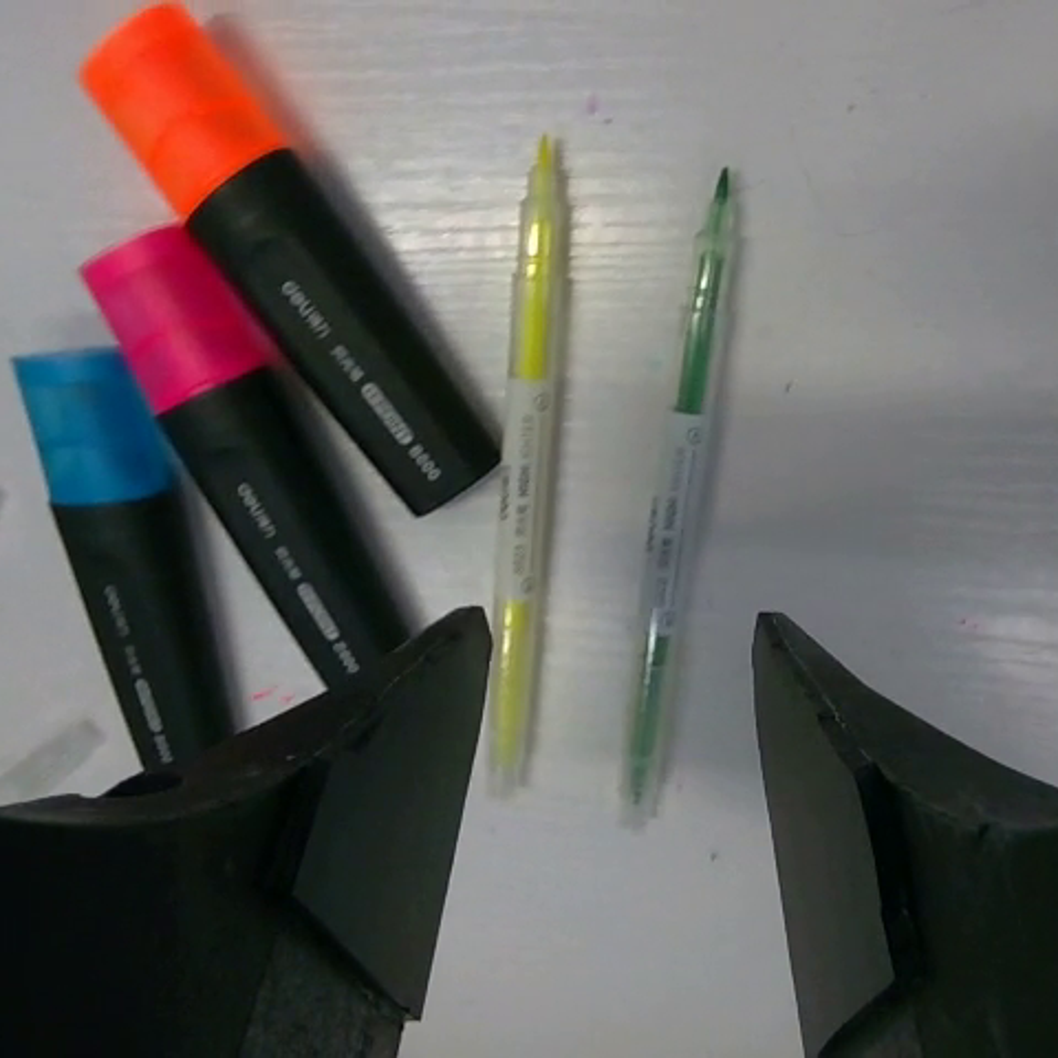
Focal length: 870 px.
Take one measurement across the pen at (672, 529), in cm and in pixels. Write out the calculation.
Real size: about 14.7 cm
Opposite edges: (629, 820), (726, 171)
Apparent size = sqrt((726 - 629)^2 + (820 - 171)^2) = 656 px
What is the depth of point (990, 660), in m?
0.18
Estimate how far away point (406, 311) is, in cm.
17.5
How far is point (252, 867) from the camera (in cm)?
6.5
